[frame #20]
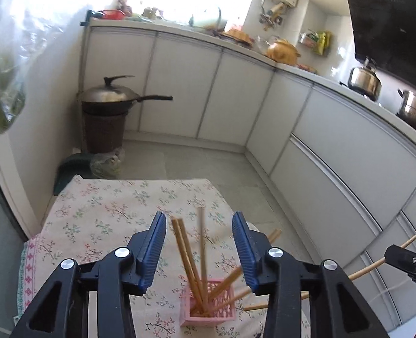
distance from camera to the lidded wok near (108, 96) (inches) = 29
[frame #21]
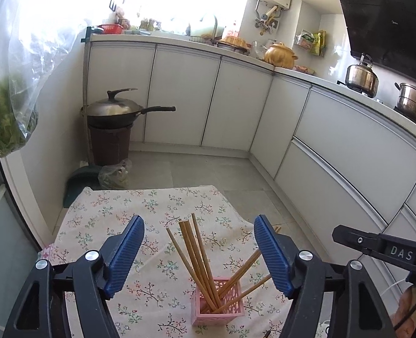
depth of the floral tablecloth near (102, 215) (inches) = 17
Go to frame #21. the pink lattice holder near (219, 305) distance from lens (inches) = 11
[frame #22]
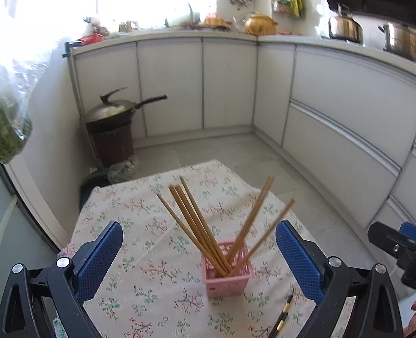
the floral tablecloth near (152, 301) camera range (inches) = 11
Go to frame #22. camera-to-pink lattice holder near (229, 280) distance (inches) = 10
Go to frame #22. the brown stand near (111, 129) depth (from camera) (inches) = 34
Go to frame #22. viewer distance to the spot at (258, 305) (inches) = 11
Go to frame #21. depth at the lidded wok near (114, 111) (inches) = 31
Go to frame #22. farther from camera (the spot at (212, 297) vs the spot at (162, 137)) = spot at (162, 137)
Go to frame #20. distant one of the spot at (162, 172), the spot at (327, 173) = spot at (162, 172)
